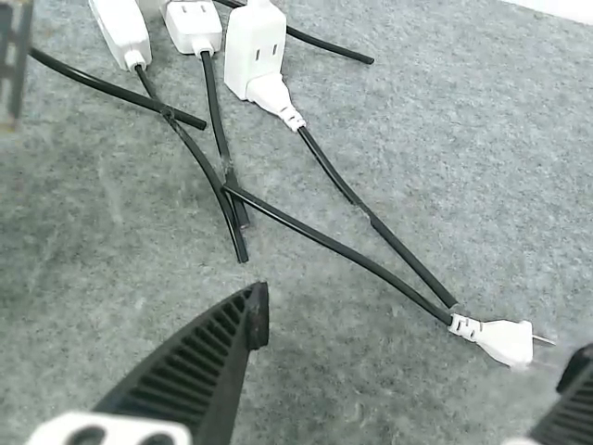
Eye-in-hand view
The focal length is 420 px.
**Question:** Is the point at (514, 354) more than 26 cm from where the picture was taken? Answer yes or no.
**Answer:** No.

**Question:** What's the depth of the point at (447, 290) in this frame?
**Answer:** The estimated depth of the point at (447, 290) from the camera is 22.0 cm.

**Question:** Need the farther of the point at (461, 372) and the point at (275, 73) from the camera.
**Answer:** Between the point at (461, 372) and the point at (275, 73), the more distant from the lens is the point at (275, 73).

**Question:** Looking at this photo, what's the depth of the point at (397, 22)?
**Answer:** Seen from the camera, the point at (397, 22) lies at a depth of 33.8 cm.

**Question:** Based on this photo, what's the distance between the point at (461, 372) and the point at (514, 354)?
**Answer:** The point at (461, 372) and the point at (514, 354) sit about 2.7 cm from each other.

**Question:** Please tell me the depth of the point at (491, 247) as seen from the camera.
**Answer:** Seen from the camera, the point at (491, 247) lies at a depth of 24.1 cm.

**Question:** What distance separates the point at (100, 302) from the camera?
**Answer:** The range from the camera to the point at (100, 302) is 17.5 cm.

